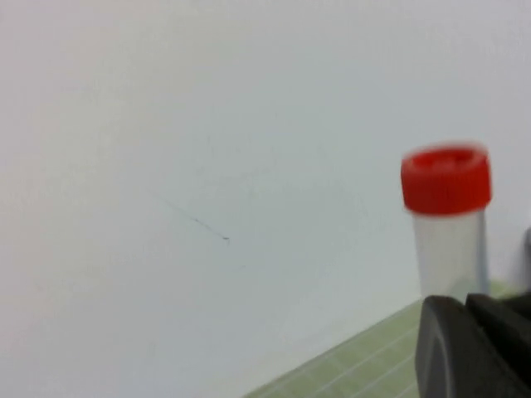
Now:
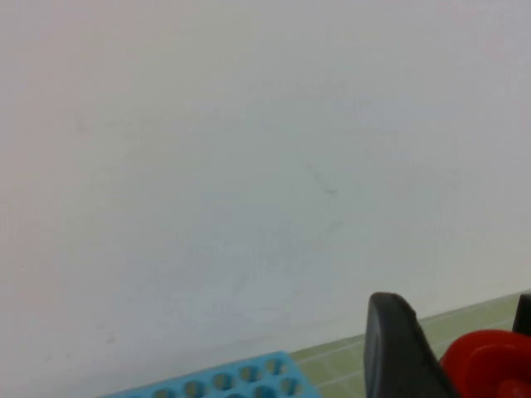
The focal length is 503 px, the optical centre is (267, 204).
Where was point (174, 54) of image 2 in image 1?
[39, 142]
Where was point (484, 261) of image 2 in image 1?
[407, 261]
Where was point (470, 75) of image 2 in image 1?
[335, 99]
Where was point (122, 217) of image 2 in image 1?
[26, 308]
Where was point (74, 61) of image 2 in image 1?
out of view
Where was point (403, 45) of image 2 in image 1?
[263, 86]
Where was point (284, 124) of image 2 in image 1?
[169, 182]
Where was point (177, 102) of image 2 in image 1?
[55, 185]
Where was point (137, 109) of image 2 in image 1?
[14, 201]
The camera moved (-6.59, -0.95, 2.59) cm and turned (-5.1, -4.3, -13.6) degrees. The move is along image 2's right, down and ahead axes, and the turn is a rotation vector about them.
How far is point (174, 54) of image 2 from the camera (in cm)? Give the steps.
Match in image 1: (39, 142)
Lens distortion: small
With the camera's turn undone = (39, 142) rotated by (5.1, 4.3, 13.6) degrees = (105, 51)
Disparity in x = 105 - 174 = -69 px
Pixels from centre = 105 - 267 = -162 px
Depth = (focal length × move right - pixels from centre × move ahead) / disparity = (503 × (-6.59) - (-162) × 2.59) / (-69) = (-3314.77 - (-419.58)) / (-69) = -2895.19 / (-69) = 42.0 cm
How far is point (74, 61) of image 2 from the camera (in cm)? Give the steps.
Match in image 1: out of view, so can't triangulate
Depth by eye ≈ 39.6 cm
